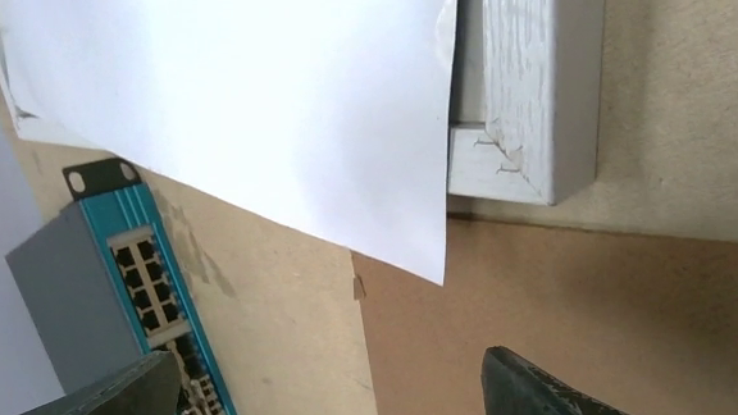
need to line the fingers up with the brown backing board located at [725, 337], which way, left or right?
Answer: right
